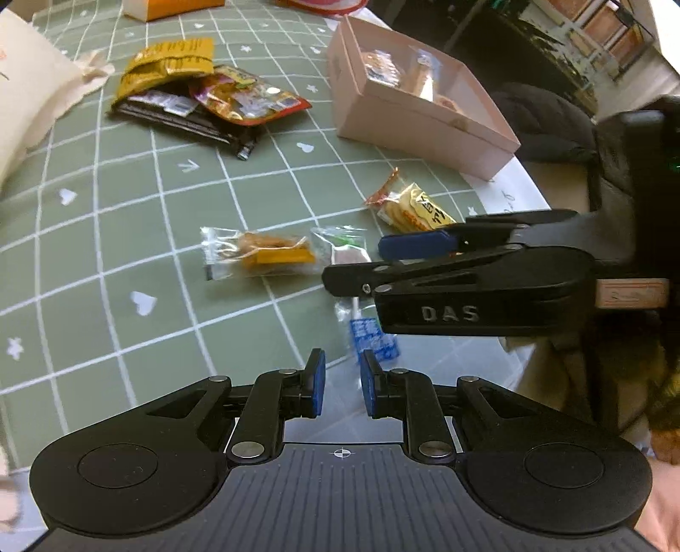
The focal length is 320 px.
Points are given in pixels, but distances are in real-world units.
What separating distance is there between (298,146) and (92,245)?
183 mm

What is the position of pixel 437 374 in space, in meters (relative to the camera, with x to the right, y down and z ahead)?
(0.069, 0.067, 0.213)

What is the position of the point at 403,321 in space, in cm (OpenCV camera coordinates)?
(2.5, 1.7, 12.8)

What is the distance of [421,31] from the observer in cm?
170.5

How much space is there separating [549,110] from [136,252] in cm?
83.0

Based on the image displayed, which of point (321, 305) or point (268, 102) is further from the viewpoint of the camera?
point (268, 102)

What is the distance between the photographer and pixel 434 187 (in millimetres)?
298

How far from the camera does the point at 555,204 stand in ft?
1.980

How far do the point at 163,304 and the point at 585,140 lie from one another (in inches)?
32.65

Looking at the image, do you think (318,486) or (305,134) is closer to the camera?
(318,486)

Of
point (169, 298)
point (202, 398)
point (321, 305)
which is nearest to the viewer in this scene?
point (202, 398)

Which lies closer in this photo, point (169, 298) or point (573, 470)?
point (573, 470)

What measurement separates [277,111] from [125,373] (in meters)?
0.231

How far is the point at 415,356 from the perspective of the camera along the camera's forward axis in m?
0.213

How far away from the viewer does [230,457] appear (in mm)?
57

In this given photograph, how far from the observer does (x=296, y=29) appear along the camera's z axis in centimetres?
37.1

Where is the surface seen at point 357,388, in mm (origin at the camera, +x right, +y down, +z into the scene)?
(10, 67, 188)

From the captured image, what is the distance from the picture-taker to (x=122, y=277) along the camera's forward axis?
0.159m

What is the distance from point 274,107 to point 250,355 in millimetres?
208

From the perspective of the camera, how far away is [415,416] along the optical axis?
0.075 meters

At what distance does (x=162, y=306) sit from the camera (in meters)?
0.163

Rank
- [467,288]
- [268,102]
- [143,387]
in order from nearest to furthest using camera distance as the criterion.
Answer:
[467,288], [143,387], [268,102]

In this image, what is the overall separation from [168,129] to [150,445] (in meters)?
0.248
